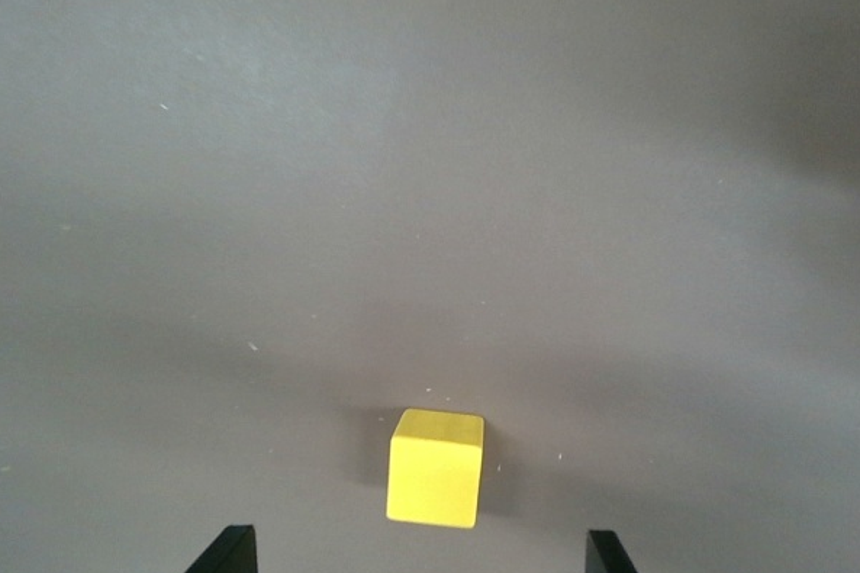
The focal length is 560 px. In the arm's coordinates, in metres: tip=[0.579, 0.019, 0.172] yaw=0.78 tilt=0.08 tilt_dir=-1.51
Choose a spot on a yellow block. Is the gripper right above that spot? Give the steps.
Yellow block: pixel (435, 453)
Where the gripper would land: (459, 384)
Offset right in the image: about -0.010 m
Offset up in the image: about -0.024 m
Image right, in the arm's axes = (cos(yaw), sin(yaw)) = (cos(0.78), sin(0.78)) = (0.711, 0.703)
Image up, in the arm's axes = (-sin(yaw), cos(yaw)) = (-0.703, 0.711)
Move = offset right * image right + offset up * image up = -0.010 * (0.711, 0.703) + (-0.024) * (-0.703, 0.711) = (0.010, -0.024) m
Goal = tip + move = (0.579, 0.019) + (0.010, -0.024) = (0.589, -0.005) m
Length of the move = sqrt(0.010^2 + (-0.024)^2) = 0.026 m
Lined up (within 0.02 m)? 0.026 >= 0.02, so no
